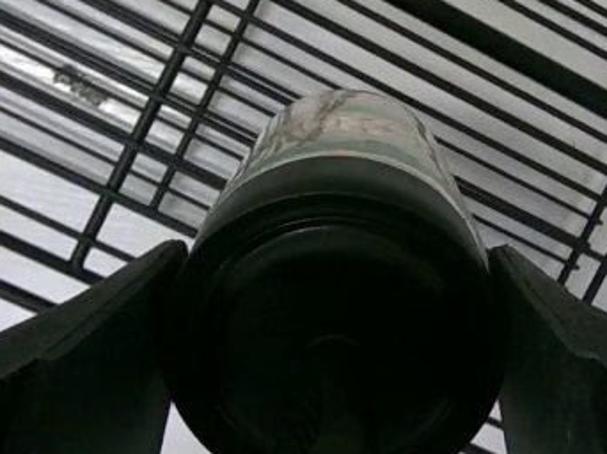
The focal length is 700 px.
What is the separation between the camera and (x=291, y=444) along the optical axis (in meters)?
0.095

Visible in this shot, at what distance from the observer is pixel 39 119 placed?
36.2 cm

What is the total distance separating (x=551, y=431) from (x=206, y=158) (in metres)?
0.291

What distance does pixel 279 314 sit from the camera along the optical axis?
0.119 metres

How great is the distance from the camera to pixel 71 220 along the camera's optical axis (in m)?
0.373

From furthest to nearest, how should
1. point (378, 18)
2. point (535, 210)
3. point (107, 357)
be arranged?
1. point (535, 210)
2. point (378, 18)
3. point (107, 357)

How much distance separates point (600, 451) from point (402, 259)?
47 mm

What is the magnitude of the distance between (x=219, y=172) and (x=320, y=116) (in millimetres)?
203

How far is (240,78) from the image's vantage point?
0.351 m

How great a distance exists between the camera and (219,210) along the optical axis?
0.427 ft

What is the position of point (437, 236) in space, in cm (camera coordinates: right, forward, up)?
(2.2, 11.5, -0.2)

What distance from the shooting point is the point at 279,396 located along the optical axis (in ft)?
0.404

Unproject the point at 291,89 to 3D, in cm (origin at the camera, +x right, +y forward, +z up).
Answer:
(-0.6, 36.0, 7.2)

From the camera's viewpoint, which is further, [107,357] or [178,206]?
[178,206]

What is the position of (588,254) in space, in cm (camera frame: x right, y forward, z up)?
(15.0, 35.8, -1.5)

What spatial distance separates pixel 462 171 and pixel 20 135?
9.05 inches

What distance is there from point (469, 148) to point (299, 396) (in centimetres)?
28.6

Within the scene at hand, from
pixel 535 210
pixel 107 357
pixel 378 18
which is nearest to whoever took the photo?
pixel 107 357

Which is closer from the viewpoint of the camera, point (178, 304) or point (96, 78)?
point (178, 304)

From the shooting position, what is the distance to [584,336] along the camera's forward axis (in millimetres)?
92

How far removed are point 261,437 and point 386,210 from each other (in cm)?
4.6

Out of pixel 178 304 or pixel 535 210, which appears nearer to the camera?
pixel 178 304

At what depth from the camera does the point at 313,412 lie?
0.099 metres
